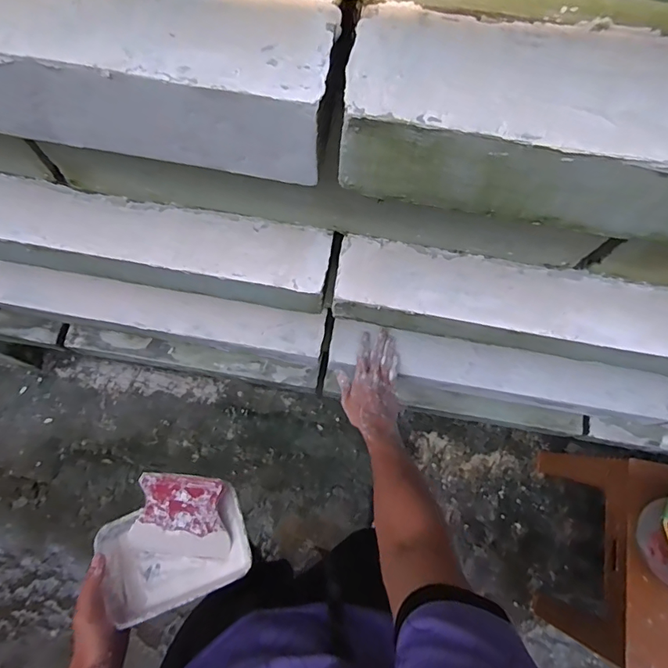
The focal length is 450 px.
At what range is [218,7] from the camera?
274 mm

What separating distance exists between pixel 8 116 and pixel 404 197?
275mm

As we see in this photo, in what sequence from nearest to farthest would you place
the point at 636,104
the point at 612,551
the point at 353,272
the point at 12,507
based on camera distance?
the point at 636,104 → the point at 353,272 → the point at 612,551 → the point at 12,507

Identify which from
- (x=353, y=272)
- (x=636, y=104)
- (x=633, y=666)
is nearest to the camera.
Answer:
(x=636, y=104)

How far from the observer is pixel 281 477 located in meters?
1.470

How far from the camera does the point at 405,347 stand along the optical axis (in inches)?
31.01

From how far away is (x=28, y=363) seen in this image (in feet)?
4.851

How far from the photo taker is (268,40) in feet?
0.874

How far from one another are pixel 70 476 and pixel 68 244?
1.183 meters

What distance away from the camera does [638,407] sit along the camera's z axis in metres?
0.786

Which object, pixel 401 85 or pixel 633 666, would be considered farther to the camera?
pixel 633 666

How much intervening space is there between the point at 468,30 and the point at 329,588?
0.590 meters

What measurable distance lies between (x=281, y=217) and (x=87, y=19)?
0.292 m

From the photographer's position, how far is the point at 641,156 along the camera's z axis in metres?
0.248

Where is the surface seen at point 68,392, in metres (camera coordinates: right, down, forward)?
(-0.869, 0.191, 1.486)

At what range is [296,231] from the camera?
1.779 ft

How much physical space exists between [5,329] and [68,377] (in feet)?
1.526

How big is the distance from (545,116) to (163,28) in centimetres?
22.6

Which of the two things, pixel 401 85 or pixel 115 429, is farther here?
pixel 115 429

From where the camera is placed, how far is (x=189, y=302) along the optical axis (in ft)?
2.562

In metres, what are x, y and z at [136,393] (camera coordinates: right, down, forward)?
(-0.653, 0.195, 1.502)

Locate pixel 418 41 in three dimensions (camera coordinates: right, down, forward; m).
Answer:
(0.050, -0.174, 0.270)
